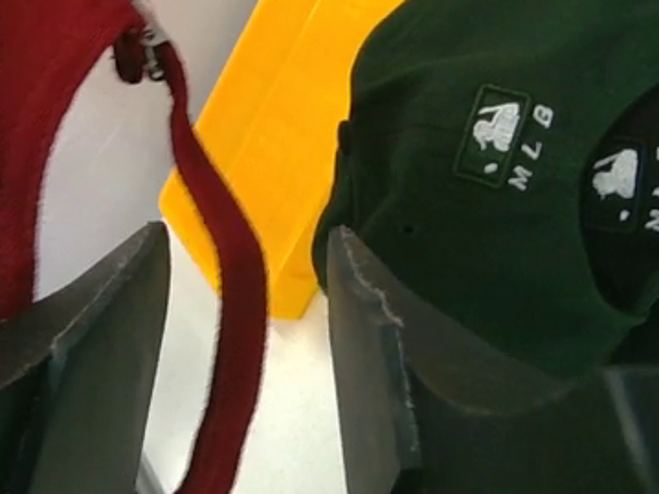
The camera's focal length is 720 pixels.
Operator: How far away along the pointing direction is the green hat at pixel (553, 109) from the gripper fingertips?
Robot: Close to 2.8 inches.
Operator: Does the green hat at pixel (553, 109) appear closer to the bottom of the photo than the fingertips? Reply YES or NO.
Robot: NO.
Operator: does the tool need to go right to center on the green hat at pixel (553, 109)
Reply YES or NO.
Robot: YES.
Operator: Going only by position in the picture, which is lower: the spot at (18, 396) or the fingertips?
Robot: The spot at (18, 396) is lower in the picture.
